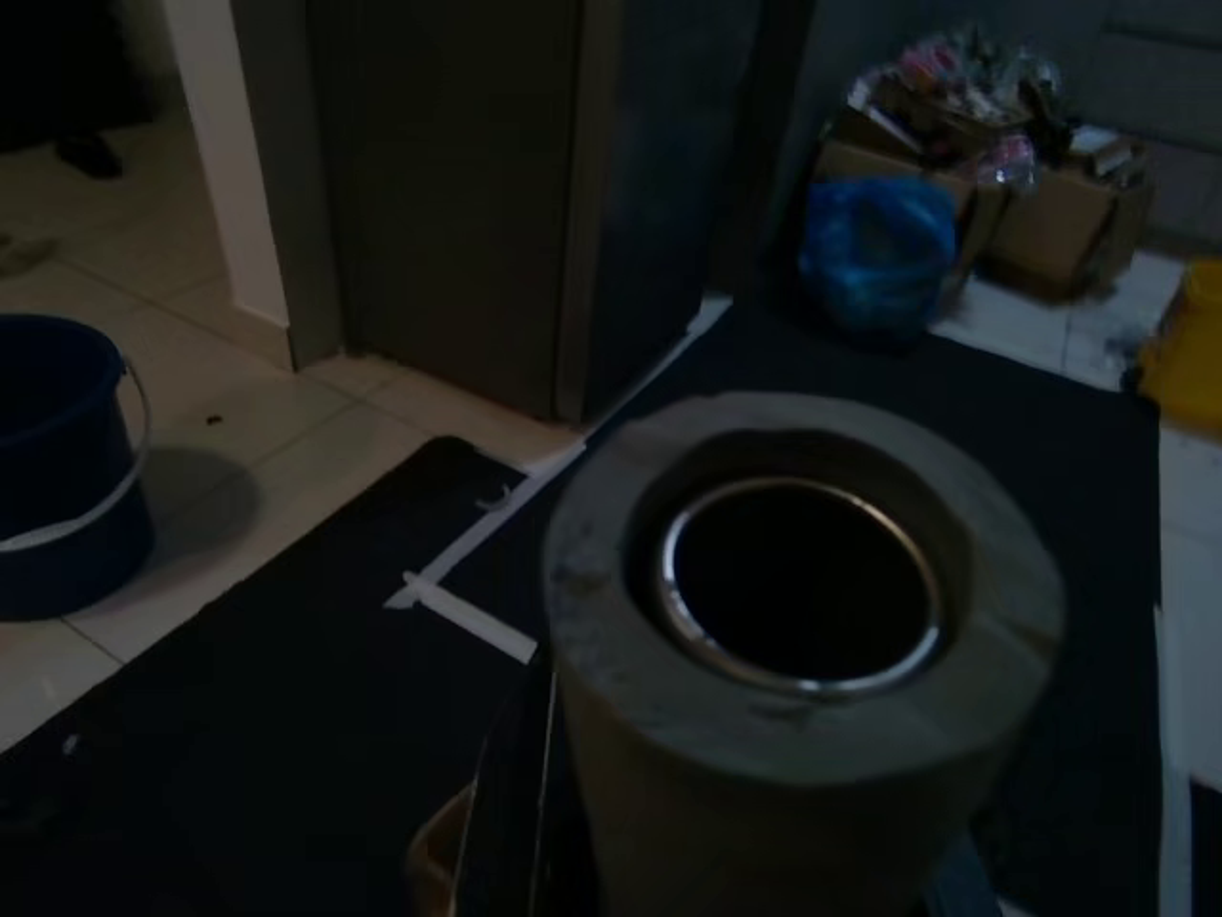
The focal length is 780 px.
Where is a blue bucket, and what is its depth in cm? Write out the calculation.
Position in the image: (73, 514)
Opposite edges: (77, 323), (77, 608)
Size in the image = 608 - 323 = 285 px
Real size ~ 31.1 cm
Distance from the camera = focal length * real size / size in the image = 780 * 31.1 / 285 = 85.1 cm
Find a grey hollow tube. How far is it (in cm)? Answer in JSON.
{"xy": [770, 774], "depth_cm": 6.9}
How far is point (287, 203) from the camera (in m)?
1.090
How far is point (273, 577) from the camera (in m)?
0.897
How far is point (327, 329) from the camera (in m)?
1.252
